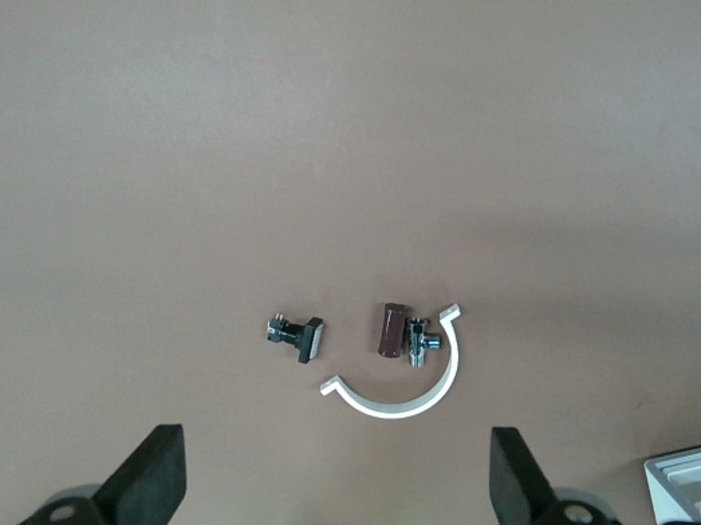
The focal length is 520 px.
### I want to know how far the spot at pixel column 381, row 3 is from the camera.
~22.1 in

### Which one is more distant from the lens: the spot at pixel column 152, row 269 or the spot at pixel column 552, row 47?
the spot at pixel column 152, row 269

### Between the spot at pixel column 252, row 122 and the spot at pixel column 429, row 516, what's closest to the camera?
the spot at pixel column 252, row 122

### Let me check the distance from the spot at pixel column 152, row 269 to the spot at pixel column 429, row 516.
~19.1 in

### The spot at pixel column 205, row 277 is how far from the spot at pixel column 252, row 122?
~7.7 in

